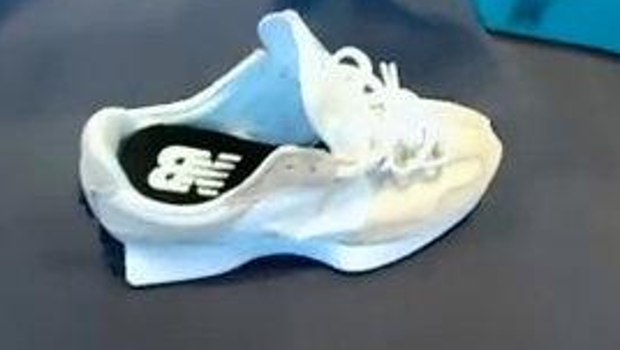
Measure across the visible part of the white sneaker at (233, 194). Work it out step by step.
Actual span ≈ 22.1 cm
Edge pixels: (121, 259), (412, 93)
Apparent span = √((412 - 121)² + (259 - 93)²) = 335 px
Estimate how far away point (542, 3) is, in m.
0.383
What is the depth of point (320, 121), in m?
0.224
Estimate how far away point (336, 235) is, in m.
0.300
